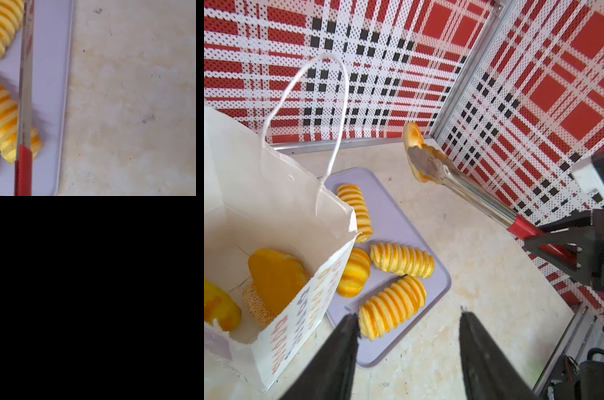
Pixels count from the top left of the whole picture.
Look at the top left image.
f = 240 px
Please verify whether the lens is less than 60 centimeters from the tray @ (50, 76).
yes
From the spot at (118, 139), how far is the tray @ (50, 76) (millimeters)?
approx. 133 millimeters
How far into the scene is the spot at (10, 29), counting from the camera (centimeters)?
approx. 37.0 centimeters
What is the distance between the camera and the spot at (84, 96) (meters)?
approx. 0.401 meters
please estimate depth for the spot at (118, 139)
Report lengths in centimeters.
approx. 39.3 centimeters
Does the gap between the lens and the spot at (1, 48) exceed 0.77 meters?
no
